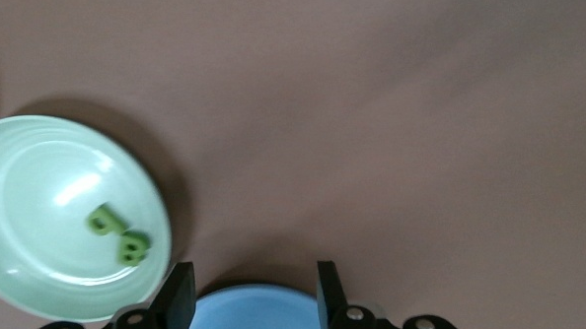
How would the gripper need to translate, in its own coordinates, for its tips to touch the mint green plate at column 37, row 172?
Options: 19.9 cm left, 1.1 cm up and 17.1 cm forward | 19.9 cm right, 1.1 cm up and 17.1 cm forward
19.9 cm left, 1.1 cm up and 17.1 cm forward
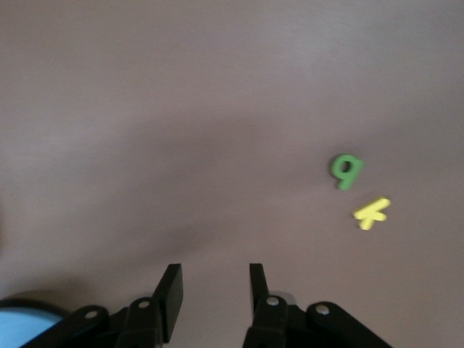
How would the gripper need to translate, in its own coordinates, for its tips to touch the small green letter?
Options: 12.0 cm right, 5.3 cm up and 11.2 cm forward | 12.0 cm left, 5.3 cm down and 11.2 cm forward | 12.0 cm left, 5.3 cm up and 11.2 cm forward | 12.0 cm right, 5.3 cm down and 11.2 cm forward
12.0 cm right, 5.3 cm up and 11.2 cm forward
